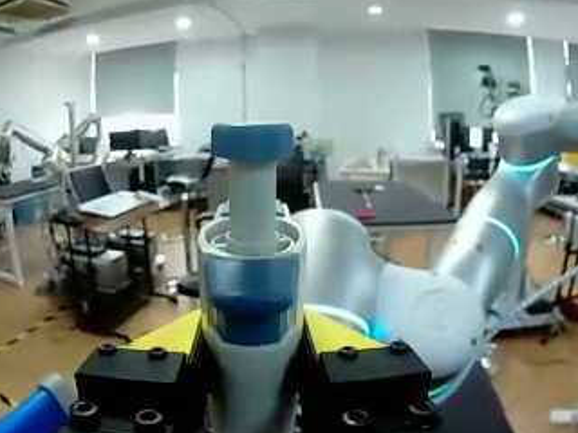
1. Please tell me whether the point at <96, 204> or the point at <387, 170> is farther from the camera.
The point at <387, 170>
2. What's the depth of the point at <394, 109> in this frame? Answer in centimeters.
500 cm
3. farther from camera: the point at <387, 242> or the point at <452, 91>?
The point at <452, 91>
